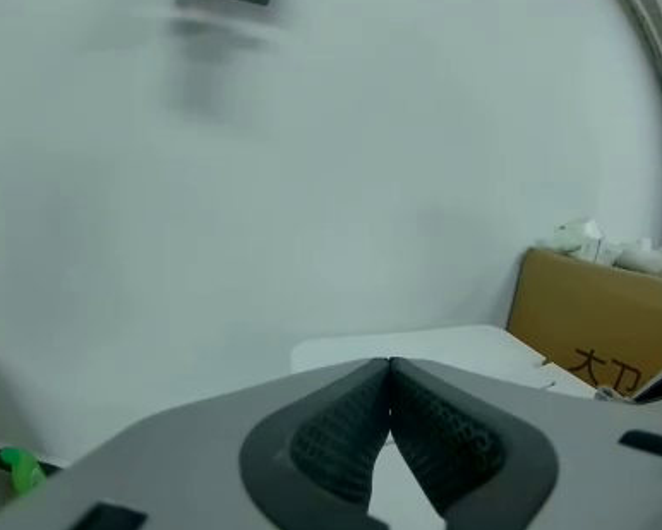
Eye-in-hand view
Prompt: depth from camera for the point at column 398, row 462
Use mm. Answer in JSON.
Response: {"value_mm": 198}

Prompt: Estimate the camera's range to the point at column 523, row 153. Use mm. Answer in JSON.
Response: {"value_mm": 505}

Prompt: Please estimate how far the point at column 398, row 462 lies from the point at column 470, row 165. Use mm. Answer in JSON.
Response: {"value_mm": 543}

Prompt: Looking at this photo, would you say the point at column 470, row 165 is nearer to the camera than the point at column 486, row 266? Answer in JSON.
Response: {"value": true}

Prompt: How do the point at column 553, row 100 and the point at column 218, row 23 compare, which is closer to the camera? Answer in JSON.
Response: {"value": "point at column 218, row 23"}

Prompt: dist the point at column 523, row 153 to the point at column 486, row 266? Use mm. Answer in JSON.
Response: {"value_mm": 319}

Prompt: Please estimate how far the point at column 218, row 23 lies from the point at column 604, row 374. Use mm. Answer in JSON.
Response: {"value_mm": 1023}

